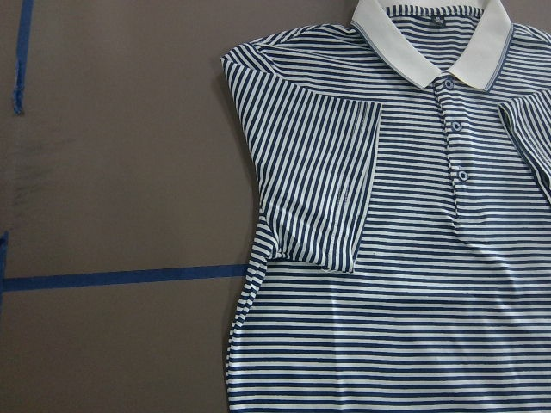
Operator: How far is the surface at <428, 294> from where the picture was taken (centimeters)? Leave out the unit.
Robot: 34.8
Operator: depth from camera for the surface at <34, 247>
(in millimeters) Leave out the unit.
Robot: 319
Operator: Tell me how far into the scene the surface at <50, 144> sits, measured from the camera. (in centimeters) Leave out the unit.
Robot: 34.4
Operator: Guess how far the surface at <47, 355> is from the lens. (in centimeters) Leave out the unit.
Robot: 29.9
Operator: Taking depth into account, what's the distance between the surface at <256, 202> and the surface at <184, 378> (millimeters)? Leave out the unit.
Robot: 153
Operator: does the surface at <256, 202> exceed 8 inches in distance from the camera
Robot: Yes.
